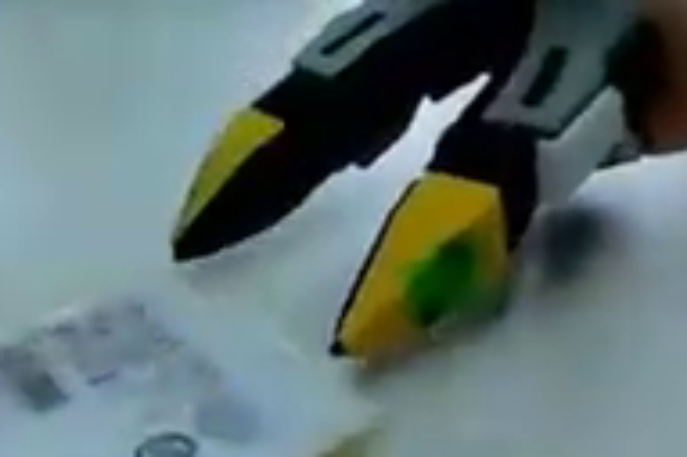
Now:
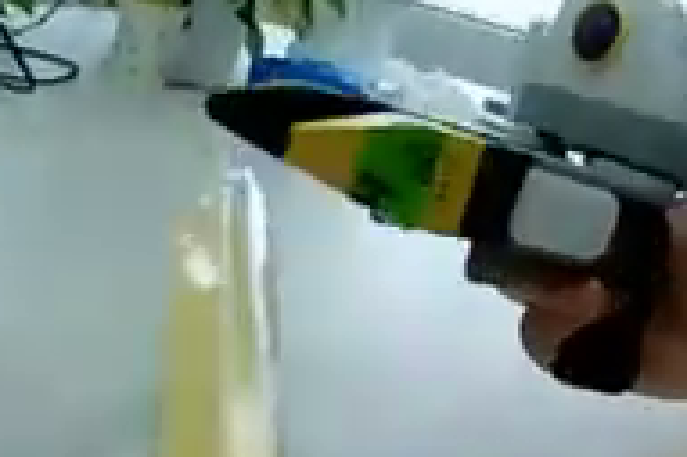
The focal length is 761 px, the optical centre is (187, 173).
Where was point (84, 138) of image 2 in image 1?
[23, 36]
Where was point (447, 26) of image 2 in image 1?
out of view
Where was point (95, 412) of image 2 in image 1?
[69, 313]
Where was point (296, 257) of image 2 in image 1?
hidden
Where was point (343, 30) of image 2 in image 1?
out of view
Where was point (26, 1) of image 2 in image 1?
out of view
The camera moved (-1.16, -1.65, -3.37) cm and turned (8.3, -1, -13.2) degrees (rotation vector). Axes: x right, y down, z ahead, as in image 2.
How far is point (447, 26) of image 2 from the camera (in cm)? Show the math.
Same point in image 1: out of view, so can't triangulate
Estimated depth ≈ 219.8 cm
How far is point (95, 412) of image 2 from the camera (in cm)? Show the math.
Same point in image 1: (69, 313)
Lens distortion: too large to triangulate
Estimated depth ≈ 23.8 cm
